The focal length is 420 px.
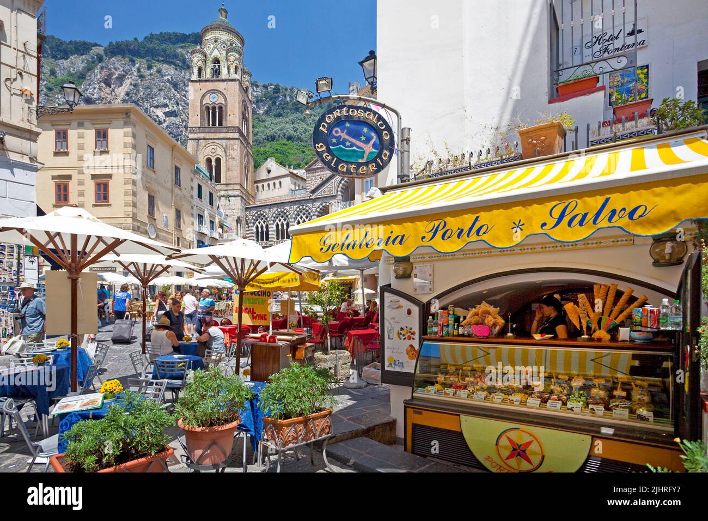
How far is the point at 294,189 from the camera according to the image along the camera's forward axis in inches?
2566

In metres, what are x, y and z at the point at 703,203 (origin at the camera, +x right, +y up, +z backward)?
(2.16, 0.35, -2.61)

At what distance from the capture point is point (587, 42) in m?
6.95

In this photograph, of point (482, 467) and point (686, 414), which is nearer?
point (686, 414)

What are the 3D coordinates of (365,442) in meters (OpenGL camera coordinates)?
(0.13, -2.05, -4.74)

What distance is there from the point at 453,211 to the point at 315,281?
5346mm

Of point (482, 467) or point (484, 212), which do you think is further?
point (482, 467)

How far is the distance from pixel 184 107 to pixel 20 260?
63.7 m

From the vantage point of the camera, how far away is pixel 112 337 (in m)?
13.0

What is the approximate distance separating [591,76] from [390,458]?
6141 mm

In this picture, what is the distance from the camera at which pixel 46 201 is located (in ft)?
82.8

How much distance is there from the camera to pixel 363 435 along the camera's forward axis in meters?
4.94

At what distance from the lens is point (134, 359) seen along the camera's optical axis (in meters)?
7.35

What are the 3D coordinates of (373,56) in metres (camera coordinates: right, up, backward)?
(0.41, 4.22, -8.73)

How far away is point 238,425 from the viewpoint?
4.03 metres

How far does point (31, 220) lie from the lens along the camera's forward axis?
202 inches

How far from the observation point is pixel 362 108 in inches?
244

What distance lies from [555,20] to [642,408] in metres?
6.94

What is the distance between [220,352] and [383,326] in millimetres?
3977

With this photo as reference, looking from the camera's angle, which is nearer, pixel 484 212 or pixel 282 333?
pixel 484 212

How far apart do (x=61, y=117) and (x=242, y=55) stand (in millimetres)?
34320
